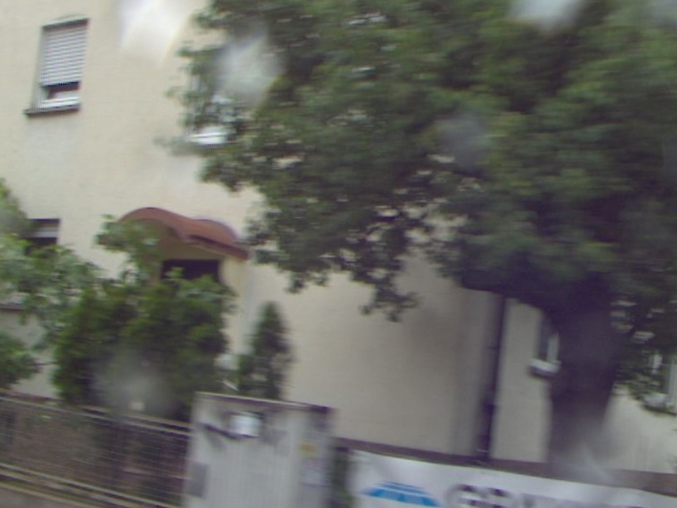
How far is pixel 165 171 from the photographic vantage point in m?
12.5

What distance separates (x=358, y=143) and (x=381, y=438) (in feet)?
15.9

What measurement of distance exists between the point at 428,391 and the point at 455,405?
0.35 meters

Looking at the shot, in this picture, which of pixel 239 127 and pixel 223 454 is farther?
pixel 239 127

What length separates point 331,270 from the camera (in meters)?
9.44

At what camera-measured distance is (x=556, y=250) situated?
16.2ft

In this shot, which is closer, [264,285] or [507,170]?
[507,170]

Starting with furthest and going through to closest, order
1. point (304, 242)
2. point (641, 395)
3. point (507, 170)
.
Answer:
1. point (641, 395)
2. point (304, 242)
3. point (507, 170)

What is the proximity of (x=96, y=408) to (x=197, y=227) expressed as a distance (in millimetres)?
4141

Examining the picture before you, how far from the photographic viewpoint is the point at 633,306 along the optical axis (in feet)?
20.1

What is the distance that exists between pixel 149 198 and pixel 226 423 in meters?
7.37

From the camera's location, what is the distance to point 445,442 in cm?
925

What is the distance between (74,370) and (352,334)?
3727 mm

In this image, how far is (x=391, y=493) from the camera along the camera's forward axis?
18.0 ft

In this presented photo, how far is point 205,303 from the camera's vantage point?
722cm

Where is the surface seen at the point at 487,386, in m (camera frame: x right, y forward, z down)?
(1.57, 9.72, 1.33)

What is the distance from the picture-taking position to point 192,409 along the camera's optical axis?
646 cm

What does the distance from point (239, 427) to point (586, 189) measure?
237cm

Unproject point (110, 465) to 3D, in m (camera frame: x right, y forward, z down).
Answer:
(-1.70, 7.08, 1.52)

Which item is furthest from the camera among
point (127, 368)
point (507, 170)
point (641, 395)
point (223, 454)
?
point (641, 395)

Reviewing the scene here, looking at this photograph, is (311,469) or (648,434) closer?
(311,469)

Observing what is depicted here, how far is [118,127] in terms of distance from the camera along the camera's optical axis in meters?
13.2

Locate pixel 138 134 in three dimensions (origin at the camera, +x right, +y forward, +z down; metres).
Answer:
(-2.56, 12.92, -1.45)
